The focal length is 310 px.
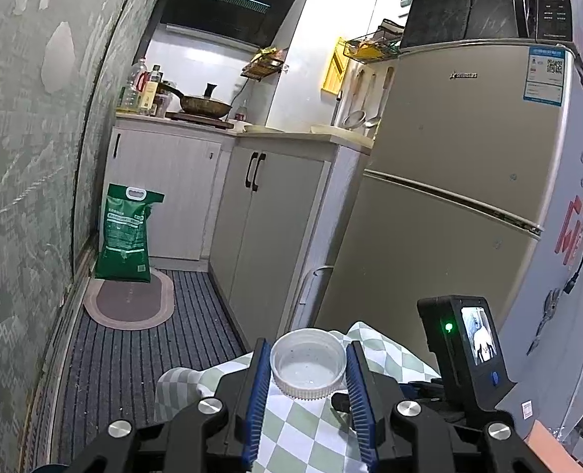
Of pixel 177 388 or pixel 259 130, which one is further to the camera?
pixel 259 130

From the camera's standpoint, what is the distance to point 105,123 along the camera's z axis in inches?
46.77

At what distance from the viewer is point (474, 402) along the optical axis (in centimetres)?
14.4

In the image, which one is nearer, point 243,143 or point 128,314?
point 128,314

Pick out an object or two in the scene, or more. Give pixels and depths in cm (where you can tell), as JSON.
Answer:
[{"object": "beige fridge", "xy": [452, 179], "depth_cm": 44.6}, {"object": "microwave", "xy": [487, 3]}, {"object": "oval mat", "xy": [130, 302], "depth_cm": 109.4}, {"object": "green sack", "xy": [127, 234], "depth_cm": 123.2}, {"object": "round white plastic lid", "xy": [308, 365], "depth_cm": 11.4}]

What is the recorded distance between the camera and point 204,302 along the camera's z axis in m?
1.28

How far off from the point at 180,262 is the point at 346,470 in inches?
56.86

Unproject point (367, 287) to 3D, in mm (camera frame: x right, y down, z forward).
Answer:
(155, 104, 610)

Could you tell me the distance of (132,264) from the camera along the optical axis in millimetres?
1241

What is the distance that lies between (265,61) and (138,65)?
2.081ft

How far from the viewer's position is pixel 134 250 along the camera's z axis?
4.104 feet

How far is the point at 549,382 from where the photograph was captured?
501 millimetres

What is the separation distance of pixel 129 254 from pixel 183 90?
104.5 centimetres

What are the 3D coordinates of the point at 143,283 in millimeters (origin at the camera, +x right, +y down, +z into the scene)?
(-662, 197, 1262)

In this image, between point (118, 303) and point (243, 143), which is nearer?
point (118, 303)

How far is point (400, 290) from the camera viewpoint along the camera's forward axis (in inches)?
20.73

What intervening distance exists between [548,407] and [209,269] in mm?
1502

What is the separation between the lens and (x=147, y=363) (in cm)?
81.2
